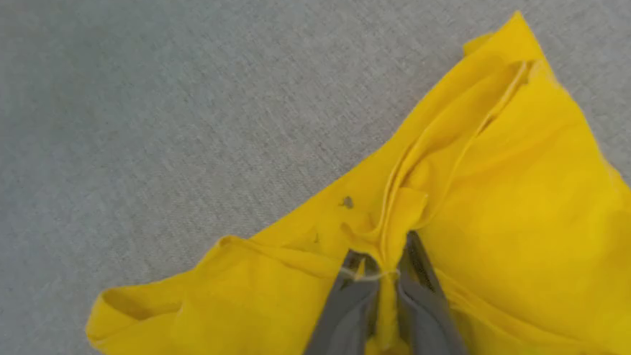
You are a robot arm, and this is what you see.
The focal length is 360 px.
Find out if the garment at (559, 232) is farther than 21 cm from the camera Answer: nope
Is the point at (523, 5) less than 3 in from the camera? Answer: nope
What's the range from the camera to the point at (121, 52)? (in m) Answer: 0.171 m
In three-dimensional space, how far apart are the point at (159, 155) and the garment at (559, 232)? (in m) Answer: 0.145 m
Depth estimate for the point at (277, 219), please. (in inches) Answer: 5.1 in
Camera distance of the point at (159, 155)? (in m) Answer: 0.150 m
